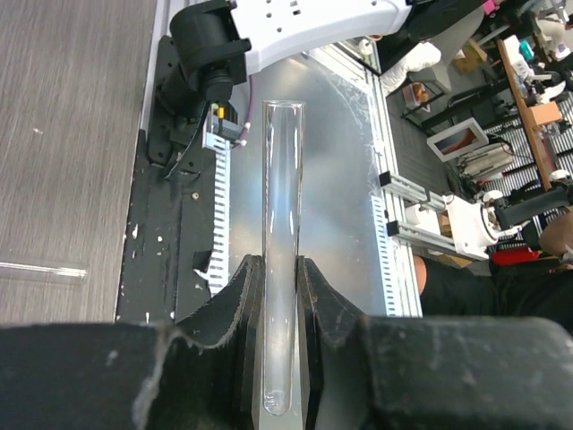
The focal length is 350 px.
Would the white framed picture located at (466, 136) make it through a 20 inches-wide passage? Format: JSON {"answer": true}
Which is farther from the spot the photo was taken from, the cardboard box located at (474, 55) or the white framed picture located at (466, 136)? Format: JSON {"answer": "cardboard box"}
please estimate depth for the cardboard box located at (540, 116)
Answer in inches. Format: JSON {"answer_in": 93.4}
